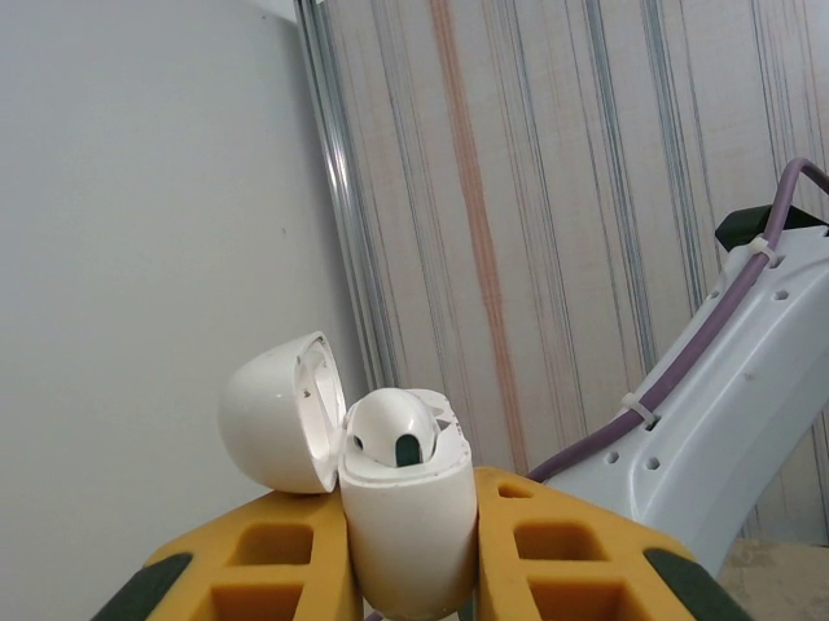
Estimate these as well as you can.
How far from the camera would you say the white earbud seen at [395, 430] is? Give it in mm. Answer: About 72 millimetres
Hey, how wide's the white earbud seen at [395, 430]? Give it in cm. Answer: About 1.4 centimetres
